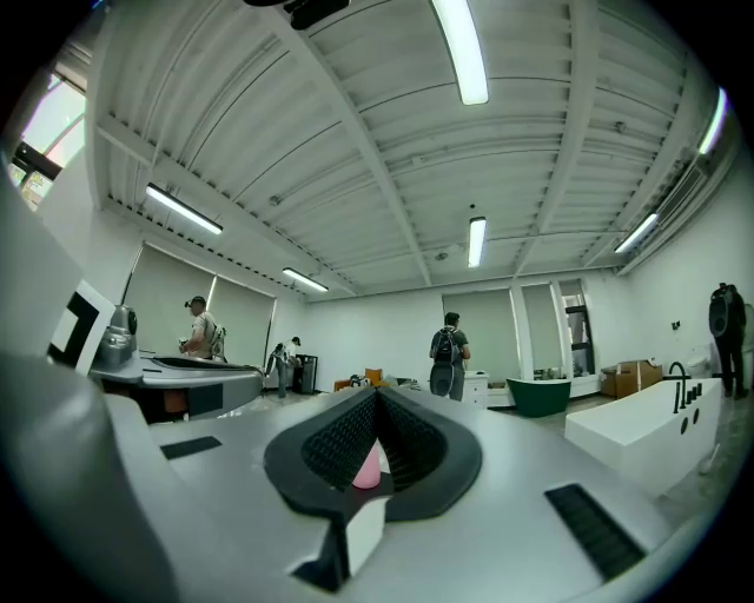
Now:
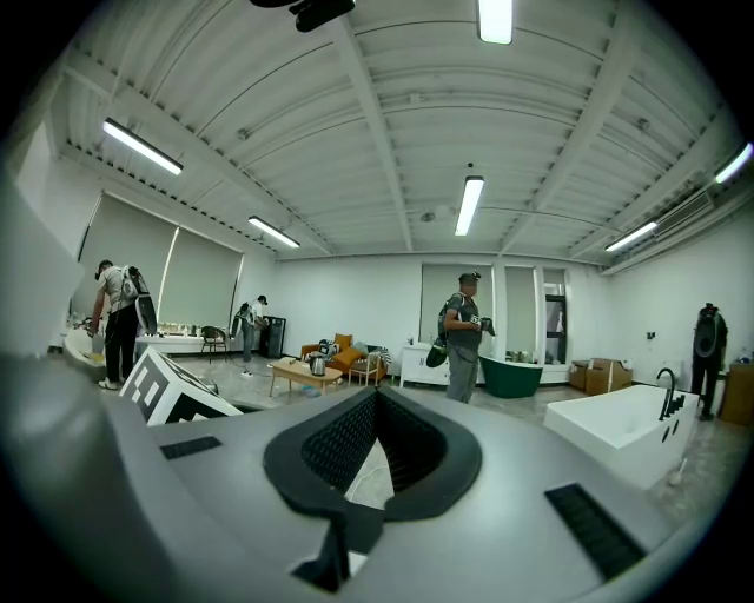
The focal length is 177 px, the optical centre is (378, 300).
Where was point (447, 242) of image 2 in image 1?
[462, 273]
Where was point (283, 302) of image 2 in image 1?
[314, 341]
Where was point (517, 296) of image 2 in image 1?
[538, 313]
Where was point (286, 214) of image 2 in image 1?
[315, 264]
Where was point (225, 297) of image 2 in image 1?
[260, 338]
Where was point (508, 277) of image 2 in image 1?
[526, 297]
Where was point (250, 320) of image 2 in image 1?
[284, 359]
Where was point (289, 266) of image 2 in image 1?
[318, 308]
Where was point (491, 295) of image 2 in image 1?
[512, 316]
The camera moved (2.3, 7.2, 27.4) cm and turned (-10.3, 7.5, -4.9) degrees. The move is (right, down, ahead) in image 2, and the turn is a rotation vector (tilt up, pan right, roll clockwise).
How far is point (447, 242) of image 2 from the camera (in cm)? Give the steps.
Same point in image 1: (462, 273)
Lens distortion: small
Without the rotation = (462, 273) rotated by (10.3, -7.5, 4.9) degrees = (441, 248)
Parallax in x = 441 - 447 = -6 px, too small to triangulate
Depth by eye ≈ 346.3 cm
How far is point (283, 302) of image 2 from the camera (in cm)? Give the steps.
Same point in image 1: (314, 341)
Lens distortion: small
Without the rotation = (314, 341) rotated by (10.3, -7.5, 4.9) degrees = (286, 303)
Parallax in x = 286 - 283 = 3 px, too small to triangulate
Depth by eye ≈ 442.7 cm
